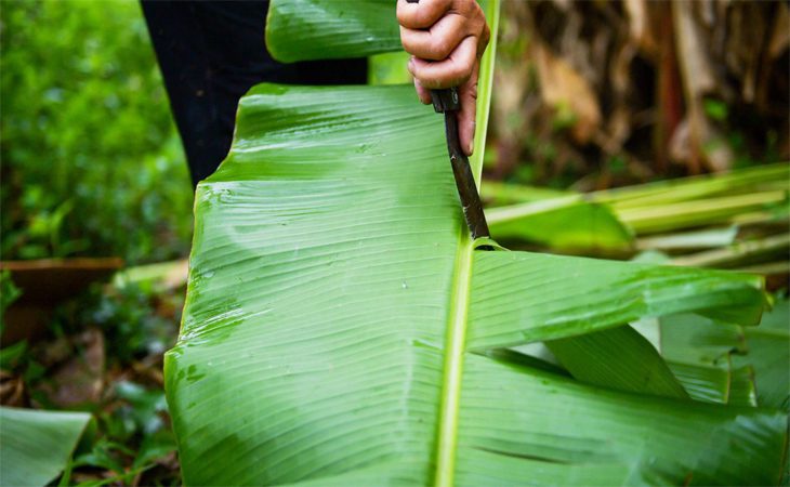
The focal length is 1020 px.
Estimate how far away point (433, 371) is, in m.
0.808
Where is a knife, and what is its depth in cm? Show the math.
Pixel: (460, 162)
Opposite edges: (442, 90), (478, 237)
Apparent size = sqrt((478 - 442)^2 + (237 - 90)^2) = 151 px
Actual size: about 13.5 cm
Depth = focal length * actual size / apparent size = 1020 * 13.5 / 151 = 91.2 cm
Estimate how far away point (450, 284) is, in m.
0.871
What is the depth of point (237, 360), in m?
0.822
